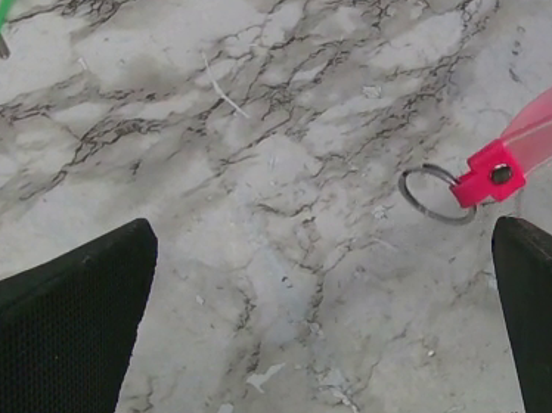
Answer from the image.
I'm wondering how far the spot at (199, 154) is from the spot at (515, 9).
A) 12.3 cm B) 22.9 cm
B
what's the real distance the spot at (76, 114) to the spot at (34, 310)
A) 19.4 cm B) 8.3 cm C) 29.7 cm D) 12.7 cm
A
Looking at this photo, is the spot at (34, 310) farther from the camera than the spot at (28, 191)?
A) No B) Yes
A
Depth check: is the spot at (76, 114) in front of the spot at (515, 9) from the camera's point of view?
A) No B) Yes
B
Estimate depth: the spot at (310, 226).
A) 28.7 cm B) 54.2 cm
A
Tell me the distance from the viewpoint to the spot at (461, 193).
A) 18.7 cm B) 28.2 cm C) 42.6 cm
A
